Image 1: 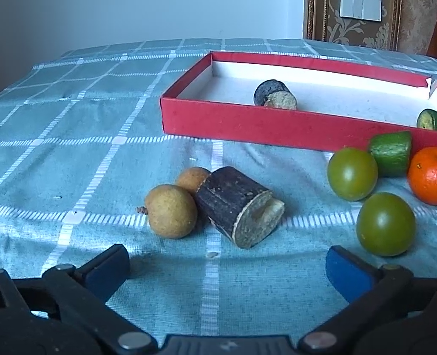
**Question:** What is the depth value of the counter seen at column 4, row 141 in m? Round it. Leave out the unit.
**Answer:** 0.28

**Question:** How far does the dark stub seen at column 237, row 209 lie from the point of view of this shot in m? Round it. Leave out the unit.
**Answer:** 0.15

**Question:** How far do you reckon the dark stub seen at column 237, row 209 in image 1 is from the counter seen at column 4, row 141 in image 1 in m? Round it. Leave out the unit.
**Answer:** 0.28

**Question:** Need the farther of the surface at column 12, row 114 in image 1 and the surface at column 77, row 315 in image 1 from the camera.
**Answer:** surface at column 12, row 114 in image 1

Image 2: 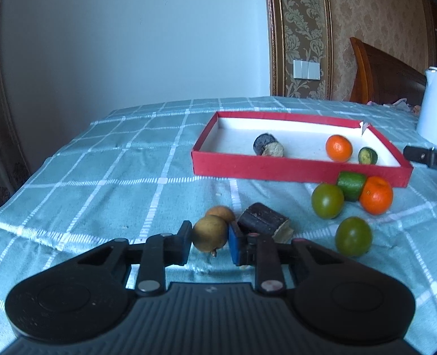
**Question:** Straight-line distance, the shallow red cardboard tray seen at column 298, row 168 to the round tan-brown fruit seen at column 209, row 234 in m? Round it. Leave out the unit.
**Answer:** 0.14

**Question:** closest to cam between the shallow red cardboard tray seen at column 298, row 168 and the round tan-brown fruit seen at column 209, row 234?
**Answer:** round tan-brown fruit

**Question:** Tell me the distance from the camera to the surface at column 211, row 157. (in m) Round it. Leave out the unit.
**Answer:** 0.24

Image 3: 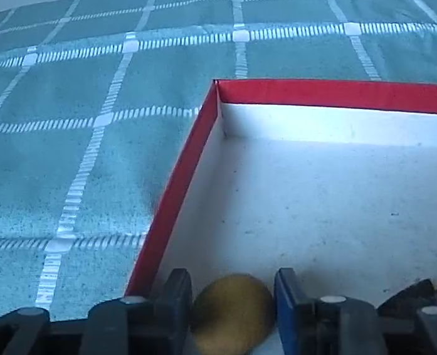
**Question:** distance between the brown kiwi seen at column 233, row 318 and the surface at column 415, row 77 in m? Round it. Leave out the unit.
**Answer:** 0.24

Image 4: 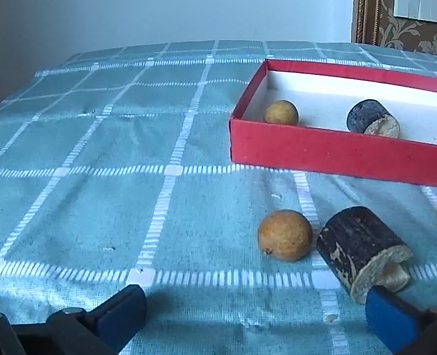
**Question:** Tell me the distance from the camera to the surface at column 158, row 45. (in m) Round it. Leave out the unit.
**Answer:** 0.67

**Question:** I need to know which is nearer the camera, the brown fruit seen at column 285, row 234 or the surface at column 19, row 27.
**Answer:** brown fruit seen at column 285, row 234

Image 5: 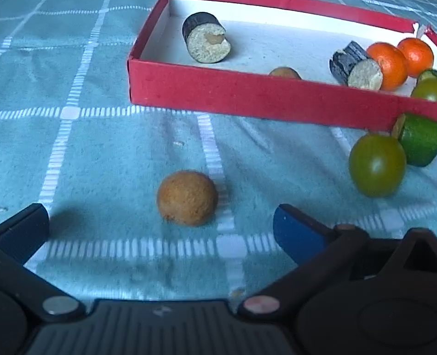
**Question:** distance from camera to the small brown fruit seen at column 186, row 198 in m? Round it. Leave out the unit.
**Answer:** 0.15

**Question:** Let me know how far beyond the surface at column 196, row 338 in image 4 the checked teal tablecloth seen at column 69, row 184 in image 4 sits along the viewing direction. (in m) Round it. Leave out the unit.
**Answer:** 0.11

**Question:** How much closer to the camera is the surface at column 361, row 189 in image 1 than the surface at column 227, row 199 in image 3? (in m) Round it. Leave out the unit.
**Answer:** 0.03

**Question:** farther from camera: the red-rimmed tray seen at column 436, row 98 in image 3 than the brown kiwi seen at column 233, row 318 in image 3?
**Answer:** Yes

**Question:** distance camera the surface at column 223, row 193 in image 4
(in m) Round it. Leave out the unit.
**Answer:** 0.24

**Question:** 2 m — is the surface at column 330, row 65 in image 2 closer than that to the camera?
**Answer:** Yes

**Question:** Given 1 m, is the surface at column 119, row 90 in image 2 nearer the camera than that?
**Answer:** Yes

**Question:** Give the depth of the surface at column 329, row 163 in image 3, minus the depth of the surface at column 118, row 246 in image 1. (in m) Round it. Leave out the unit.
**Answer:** 0.09

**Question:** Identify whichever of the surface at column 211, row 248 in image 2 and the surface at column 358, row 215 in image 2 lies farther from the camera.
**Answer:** surface at column 358, row 215 in image 2

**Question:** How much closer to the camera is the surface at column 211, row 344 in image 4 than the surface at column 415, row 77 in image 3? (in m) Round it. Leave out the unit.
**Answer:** 0.16

